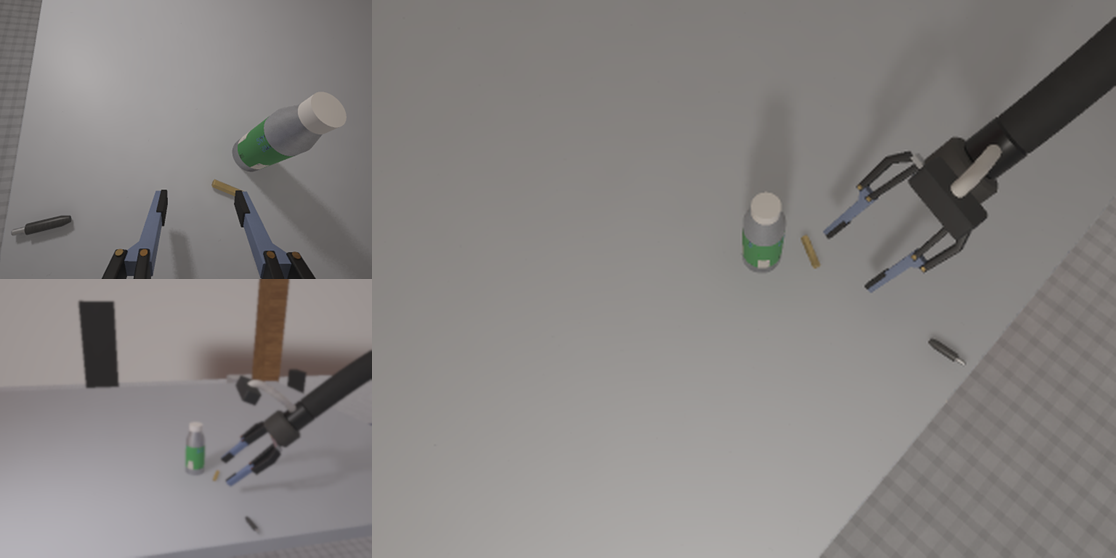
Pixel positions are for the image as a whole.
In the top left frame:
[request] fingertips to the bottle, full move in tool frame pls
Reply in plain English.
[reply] 7.1 cm to the right, 6.3 cm up and 0.5 cm forward in the hand's frame.
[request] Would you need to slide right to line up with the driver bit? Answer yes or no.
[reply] yes
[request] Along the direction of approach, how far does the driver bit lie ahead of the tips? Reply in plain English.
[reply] 3.6 cm or so.
